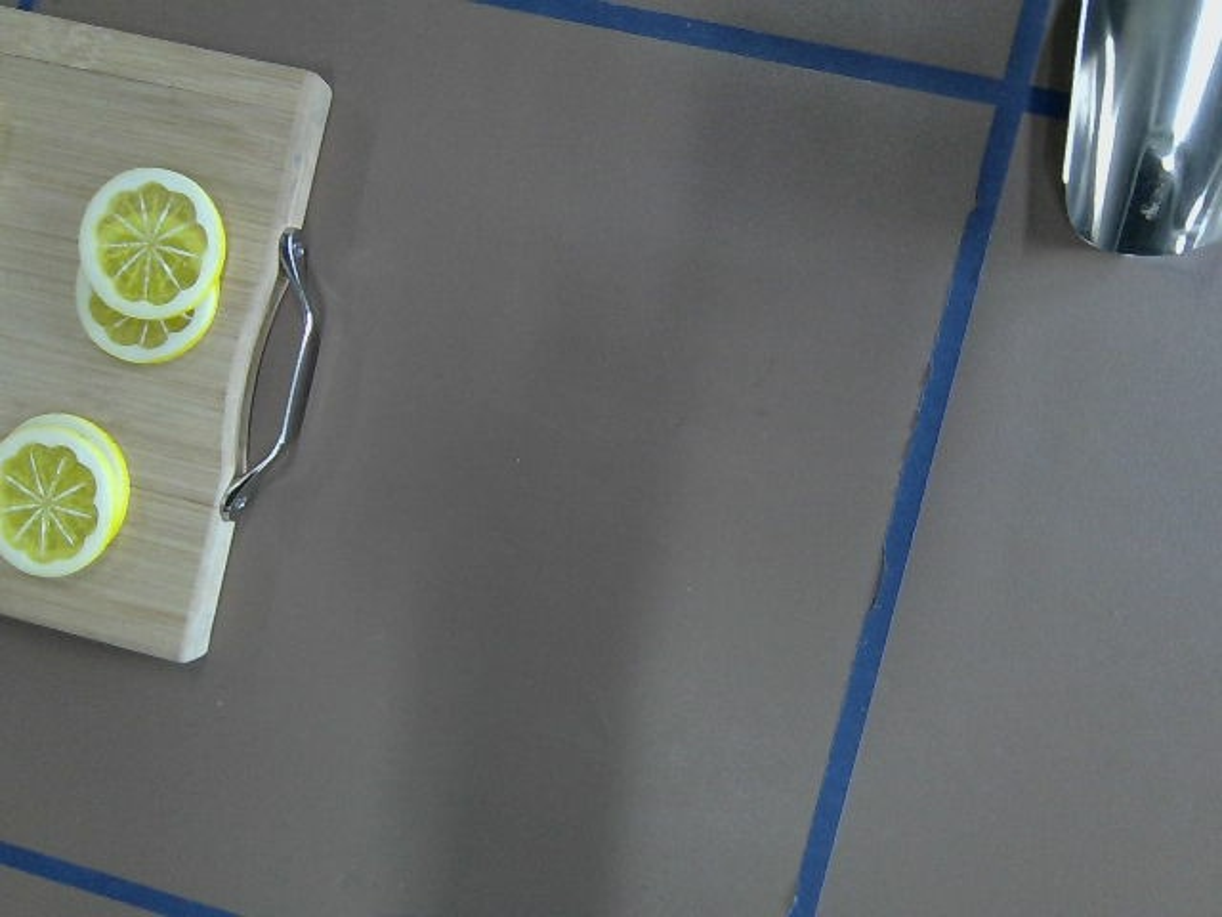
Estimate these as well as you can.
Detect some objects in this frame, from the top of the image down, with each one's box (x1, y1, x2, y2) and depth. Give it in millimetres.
- shiny metal cup: [1064, 0, 1222, 256], 319 mm
- wooden cutting board: [0, 10, 330, 661], 353 mm
- yellow lemon slice: [78, 168, 225, 319], 343 mm
- yellow lemon slice: [76, 271, 220, 365], 348 mm
- yellow lemon slice: [17, 413, 130, 537], 350 mm
- yellow lemon slice: [0, 422, 128, 577], 348 mm

